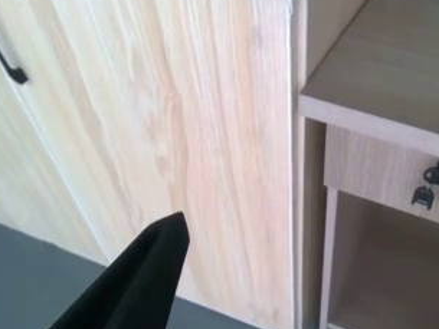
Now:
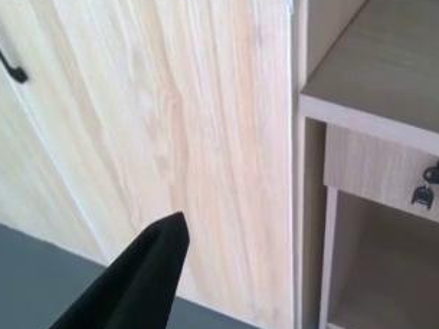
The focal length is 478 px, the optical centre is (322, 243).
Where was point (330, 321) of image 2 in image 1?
[330, 321]
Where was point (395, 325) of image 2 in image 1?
[395, 325]
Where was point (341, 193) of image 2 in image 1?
[341, 193]
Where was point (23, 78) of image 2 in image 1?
[23, 79]
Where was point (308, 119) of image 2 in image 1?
[308, 120]
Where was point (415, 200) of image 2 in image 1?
[415, 200]
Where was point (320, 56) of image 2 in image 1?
[319, 56]
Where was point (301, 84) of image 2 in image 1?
[301, 84]
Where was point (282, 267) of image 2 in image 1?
[282, 268]
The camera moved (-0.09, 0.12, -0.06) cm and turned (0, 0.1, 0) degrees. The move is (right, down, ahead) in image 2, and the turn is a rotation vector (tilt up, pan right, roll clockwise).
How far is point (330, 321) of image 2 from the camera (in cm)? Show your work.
In image 1: (330, 321)
Lens distortion: small
Without the rotation = (330, 321) rotated by (0, -0.1, 0) degrees = (329, 321)
Disparity in x = 329 - 330 = -1 px, too small to triangulate
Depth by eye ≈ 92.6 cm
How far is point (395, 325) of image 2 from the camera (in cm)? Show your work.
In image 1: (395, 325)
Lens distortion: small
Without the rotation = (395, 325) rotated by (0, -0.1, 0) degrees = (394, 325)
Disparity in x = 394 - 395 = -1 px, too small to triangulate
Depth by eye ≈ 93.1 cm
